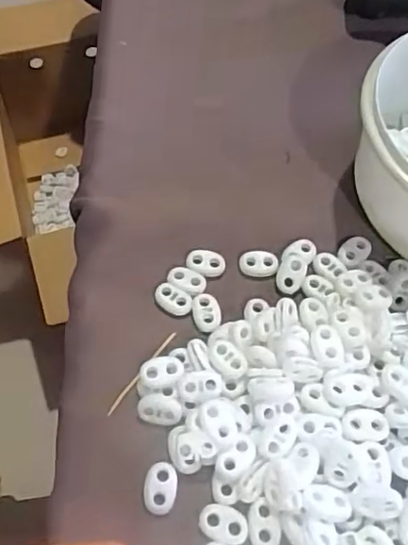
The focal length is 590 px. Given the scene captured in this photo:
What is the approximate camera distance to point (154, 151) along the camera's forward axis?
38.4 cm

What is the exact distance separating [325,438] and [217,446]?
0.052 meters

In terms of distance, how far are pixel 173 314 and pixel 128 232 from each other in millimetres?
57

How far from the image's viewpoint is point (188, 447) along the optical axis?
28.8cm

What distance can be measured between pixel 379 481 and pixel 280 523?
4.9cm

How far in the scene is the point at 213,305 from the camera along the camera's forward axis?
0.334 meters

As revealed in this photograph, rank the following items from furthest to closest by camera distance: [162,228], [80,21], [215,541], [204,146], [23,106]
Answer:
1. [23,106]
2. [80,21]
3. [204,146]
4. [162,228]
5. [215,541]

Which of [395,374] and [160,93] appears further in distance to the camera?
[160,93]

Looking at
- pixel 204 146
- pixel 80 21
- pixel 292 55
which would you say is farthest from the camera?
pixel 80 21

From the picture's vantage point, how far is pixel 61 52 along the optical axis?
883 millimetres

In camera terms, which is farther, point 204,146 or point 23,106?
point 23,106

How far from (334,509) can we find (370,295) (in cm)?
10.9

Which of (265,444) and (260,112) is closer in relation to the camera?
(265,444)

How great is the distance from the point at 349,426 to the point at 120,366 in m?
0.118

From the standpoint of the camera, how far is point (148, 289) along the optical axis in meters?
0.339

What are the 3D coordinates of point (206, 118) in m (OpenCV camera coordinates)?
(0.002, -0.108, 0.407)

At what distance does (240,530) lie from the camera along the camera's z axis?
28.3 centimetres

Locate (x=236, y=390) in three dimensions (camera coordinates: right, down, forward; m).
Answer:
(0.016, 0.059, 0.310)

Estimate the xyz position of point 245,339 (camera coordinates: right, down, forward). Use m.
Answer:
(0.021, 0.035, 0.318)

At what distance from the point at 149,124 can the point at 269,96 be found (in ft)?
0.295

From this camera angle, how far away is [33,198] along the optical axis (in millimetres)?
952

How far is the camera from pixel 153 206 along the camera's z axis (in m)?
0.360

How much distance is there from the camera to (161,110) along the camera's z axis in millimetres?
407
